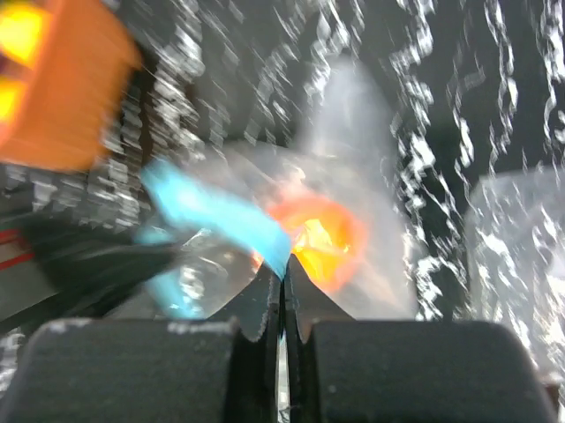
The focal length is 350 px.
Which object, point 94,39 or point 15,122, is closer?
point 15,122

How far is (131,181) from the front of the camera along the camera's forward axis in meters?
0.509

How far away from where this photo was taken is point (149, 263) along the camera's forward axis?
24.1 cm

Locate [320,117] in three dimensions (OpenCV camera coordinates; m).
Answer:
(0.047, -0.131, 0.463)

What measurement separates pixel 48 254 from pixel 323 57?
0.411 metres

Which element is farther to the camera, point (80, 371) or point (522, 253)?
point (522, 253)

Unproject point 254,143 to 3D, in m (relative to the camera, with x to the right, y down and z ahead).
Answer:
(-0.043, -0.100, 0.478)

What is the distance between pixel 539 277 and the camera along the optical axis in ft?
1.296

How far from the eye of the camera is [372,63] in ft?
1.498

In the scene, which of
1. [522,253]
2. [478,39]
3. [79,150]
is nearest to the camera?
[522,253]

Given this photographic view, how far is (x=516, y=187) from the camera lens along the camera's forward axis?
1.343 ft

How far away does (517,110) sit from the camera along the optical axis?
417mm

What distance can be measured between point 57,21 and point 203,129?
19.9 cm

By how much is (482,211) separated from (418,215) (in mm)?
74

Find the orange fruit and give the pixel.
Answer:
(318, 237)

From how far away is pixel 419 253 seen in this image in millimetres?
425

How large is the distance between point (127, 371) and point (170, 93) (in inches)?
21.24

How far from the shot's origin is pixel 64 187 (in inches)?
20.89
